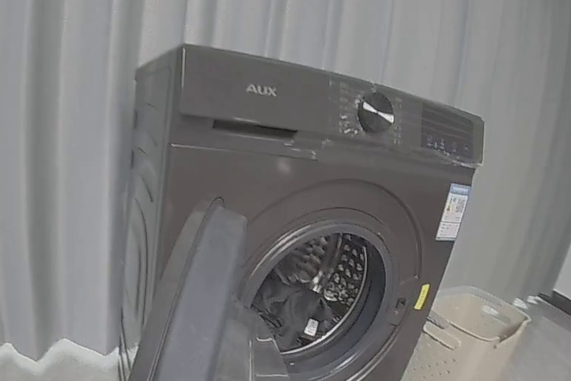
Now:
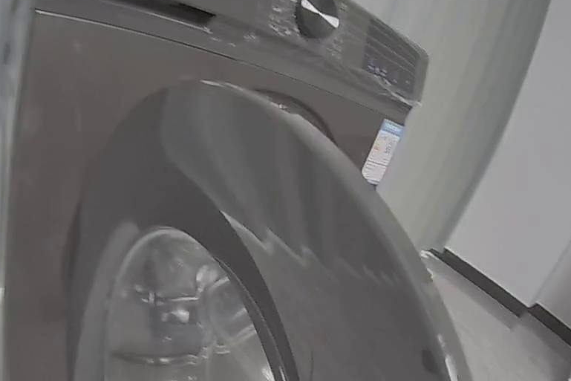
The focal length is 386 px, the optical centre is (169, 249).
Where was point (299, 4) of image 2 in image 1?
[360, 107]
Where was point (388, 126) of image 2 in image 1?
[456, 189]
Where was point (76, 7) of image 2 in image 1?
[198, 140]
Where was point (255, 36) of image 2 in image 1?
[329, 140]
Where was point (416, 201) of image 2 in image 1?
[513, 249]
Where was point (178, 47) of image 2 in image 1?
[273, 158]
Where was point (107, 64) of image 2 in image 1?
[223, 177]
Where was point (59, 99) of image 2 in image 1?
[191, 205]
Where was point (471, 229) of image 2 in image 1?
out of view
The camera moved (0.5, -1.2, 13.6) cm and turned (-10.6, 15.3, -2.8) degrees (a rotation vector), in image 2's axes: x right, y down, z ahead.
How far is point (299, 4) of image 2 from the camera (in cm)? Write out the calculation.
In image 1: (360, 107)
Lens distortion: too large to triangulate
Depth by eye ≈ 36.7 cm
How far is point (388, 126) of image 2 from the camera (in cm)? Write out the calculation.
In image 1: (456, 189)
Lens distortion: too large to triangulate
Depth by eye ≈ 54.9 cm
